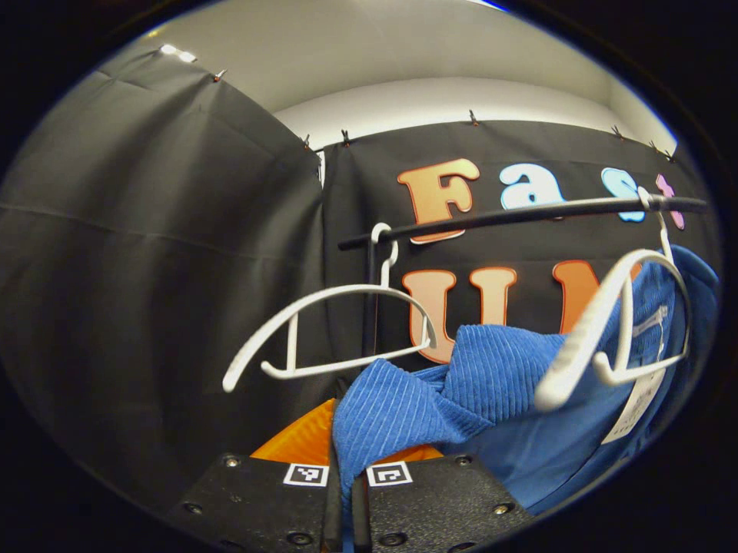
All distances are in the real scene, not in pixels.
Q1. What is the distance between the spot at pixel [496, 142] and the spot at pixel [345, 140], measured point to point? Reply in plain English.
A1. roughly 0.62 m

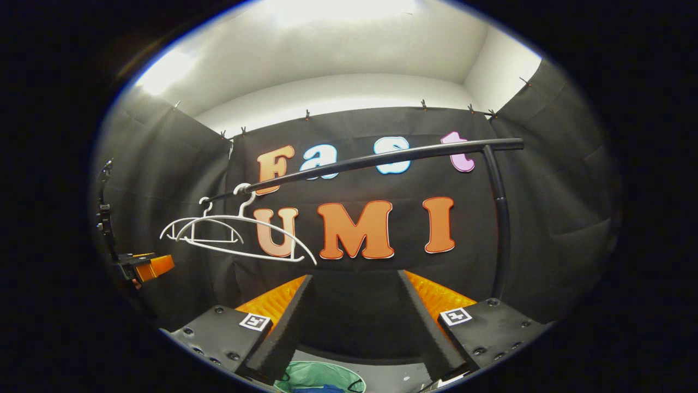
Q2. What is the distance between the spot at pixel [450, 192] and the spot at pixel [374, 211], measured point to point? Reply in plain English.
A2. roughly 0.42 m

